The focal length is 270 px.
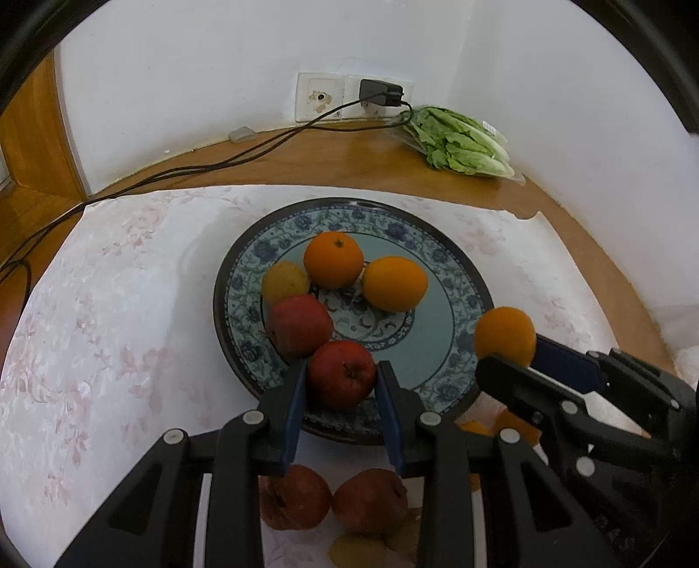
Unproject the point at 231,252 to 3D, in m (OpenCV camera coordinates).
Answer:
(-0.065, -0.028, 0.153)

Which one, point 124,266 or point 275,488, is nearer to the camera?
point 275,488

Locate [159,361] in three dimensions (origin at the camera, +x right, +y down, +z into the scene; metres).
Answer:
(-0.101, 0.036, 0.125)

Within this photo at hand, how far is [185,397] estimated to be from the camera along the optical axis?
117 millimetres

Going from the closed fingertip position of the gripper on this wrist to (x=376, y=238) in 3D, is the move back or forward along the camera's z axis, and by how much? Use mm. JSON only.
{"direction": "forward", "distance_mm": 69}

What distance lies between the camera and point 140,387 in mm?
113

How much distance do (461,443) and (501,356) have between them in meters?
0.050

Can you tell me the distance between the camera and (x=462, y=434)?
6.7cm

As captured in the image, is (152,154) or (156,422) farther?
(152,154)

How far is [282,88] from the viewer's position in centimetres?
30.0

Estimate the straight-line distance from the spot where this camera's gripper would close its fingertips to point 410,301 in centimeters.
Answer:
5.5

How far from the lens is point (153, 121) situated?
0.729ft

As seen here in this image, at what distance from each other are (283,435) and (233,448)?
0.016 meters

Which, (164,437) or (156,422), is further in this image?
(156,422)

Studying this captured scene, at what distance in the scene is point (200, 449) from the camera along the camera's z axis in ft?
0.214

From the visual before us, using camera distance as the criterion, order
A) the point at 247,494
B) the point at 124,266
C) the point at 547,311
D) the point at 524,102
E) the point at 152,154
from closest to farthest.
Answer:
the point at 247,494 < the point at 124,266 < the point at 547,311 < the point at 152,154 < the point at 524,102

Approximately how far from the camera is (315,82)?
1.030ft

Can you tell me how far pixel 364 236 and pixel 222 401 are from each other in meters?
0.149

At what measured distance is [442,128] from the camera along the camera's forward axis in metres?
0.327

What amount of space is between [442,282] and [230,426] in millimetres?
162

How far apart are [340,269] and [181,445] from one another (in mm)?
116

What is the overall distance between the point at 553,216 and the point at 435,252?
36.2 cm

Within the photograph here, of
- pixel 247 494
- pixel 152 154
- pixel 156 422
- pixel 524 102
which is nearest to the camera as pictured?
pixel 247 494

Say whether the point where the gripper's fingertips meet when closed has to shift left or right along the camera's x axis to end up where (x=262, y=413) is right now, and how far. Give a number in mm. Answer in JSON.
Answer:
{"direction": "left", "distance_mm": 24}

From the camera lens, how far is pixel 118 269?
0.156 m

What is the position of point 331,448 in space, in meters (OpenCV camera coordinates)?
(-0.003, 0.073, 0.116)

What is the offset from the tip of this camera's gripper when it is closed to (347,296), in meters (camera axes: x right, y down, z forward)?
(0.006, -0.036, 0.034)
